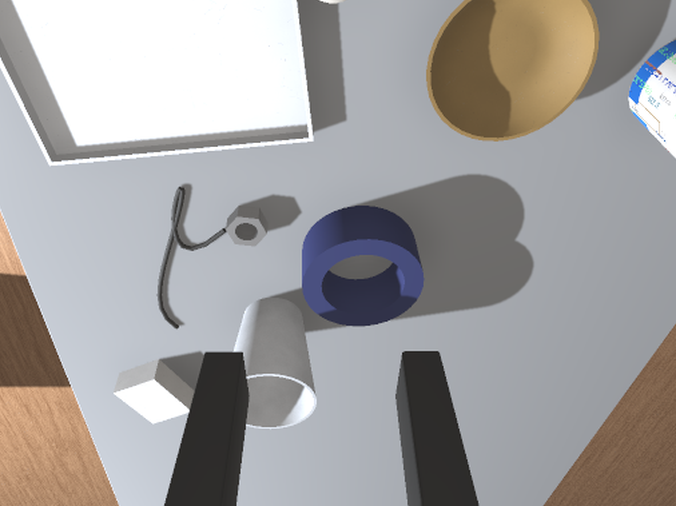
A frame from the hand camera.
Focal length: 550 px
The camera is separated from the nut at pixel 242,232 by 502 millimetres.
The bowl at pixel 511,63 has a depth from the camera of 412 millimetres.
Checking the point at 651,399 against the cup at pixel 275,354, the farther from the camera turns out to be the point at 651,399.
